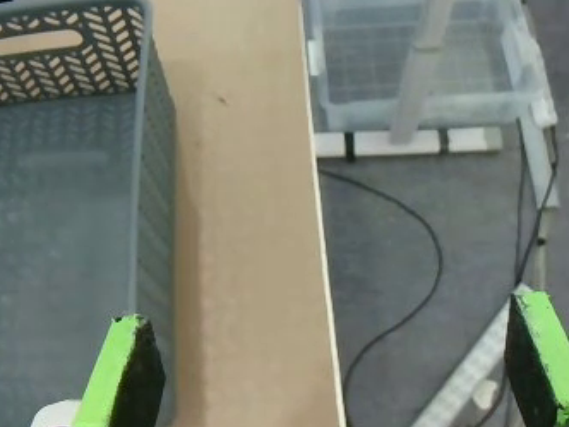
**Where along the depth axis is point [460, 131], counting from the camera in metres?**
1.4 metres

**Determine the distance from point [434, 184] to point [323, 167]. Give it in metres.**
0.3 metres

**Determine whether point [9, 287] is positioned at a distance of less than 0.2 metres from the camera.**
No

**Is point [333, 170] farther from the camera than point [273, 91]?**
Yes

